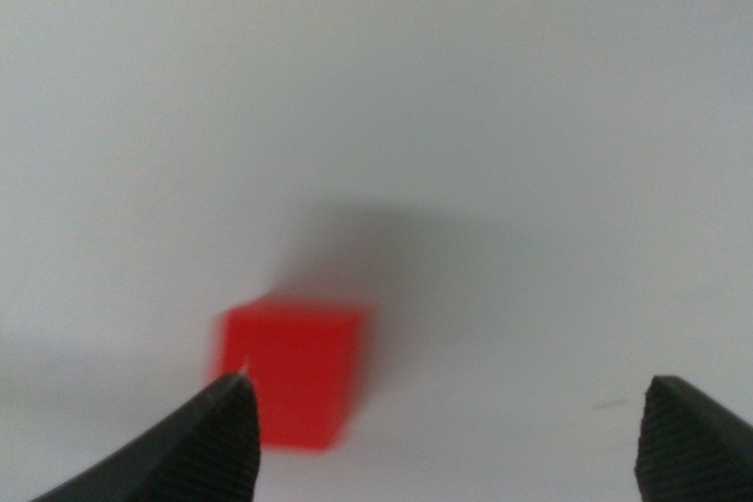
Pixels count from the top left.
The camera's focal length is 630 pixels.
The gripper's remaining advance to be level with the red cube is 0.113 m.
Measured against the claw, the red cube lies left.
